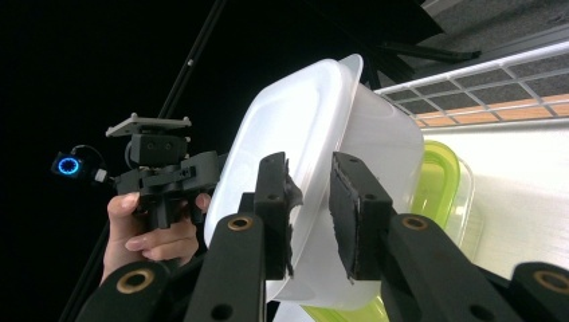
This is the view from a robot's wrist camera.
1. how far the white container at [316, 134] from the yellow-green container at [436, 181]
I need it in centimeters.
Approximately 7.5 cm.
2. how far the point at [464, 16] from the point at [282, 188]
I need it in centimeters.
Approximately 173.3 cm.
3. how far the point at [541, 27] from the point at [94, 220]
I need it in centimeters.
Approximately 175.3 cm.
